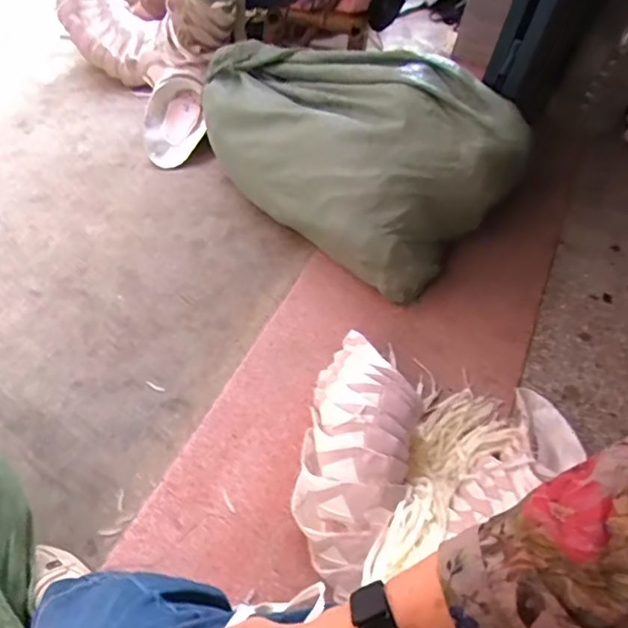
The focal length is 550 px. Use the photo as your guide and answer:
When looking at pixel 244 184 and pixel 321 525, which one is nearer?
pixel 321 525

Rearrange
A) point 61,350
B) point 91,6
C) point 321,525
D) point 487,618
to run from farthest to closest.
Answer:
1. point 91,6
2. point 61,350
3. point 321,525
4. point 487,618

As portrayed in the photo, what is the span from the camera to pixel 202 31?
1.460 m

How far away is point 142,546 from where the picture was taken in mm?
826

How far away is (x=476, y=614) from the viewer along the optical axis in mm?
290

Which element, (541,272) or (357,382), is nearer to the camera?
(357,382)

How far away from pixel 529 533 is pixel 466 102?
3.179ft

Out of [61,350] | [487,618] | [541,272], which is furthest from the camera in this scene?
[541,272]

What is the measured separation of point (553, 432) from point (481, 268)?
1.399ft

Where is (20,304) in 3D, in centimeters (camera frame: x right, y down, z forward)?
(-60.8, -1.9, 113.1)

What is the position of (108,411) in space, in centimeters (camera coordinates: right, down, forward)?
(-37.0, 17.6, 98.3)

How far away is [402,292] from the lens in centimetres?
117.8

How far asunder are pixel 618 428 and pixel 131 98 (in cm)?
154.3

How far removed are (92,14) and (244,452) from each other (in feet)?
4.530

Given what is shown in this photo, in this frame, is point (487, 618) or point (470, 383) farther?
point (470, 383)

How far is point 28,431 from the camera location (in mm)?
953

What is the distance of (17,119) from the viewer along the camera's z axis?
1.556 meters

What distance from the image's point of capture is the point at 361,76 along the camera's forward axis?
1.137 m

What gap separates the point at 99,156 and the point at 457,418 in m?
1.151

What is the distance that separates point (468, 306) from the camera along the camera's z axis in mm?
1232

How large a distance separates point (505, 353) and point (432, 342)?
0.564 feet

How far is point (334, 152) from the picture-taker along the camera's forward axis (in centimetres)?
106.3

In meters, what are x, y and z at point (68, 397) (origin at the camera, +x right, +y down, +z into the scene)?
(-0.451, 0.153, 1.001)
